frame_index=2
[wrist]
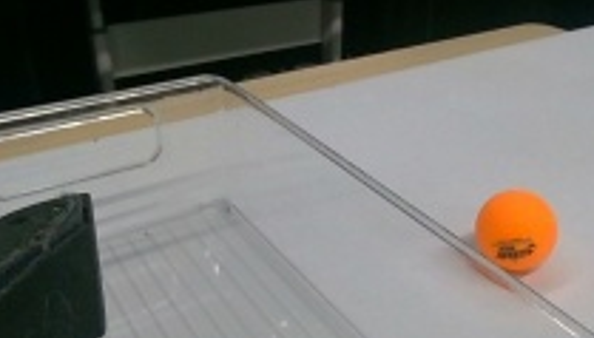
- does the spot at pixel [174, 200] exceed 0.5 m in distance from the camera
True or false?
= false
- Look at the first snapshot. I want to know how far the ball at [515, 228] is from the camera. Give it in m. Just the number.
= 0.291
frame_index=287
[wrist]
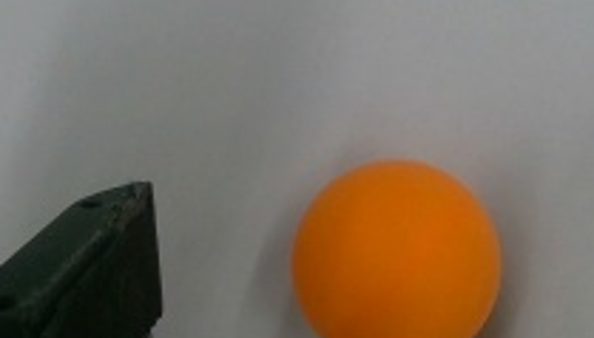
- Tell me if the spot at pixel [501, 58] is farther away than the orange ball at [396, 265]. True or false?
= true
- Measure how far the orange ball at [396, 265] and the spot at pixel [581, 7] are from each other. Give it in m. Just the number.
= 0.086
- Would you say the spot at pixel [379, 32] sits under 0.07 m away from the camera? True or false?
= false
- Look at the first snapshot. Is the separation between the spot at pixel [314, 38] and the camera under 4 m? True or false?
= true
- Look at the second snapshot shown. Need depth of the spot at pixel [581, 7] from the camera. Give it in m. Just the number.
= 0.148
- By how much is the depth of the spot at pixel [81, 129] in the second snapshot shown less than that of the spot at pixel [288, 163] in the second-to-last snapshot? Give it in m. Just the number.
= 0.120
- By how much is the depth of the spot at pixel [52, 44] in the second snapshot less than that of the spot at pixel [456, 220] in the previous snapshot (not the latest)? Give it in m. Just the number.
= 0.176
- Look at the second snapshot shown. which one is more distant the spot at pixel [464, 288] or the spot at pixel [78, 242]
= spot at pixel [464, 288]
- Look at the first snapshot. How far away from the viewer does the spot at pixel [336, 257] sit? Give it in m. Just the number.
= 0.289
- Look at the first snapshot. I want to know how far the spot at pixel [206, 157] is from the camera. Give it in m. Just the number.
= 0.391
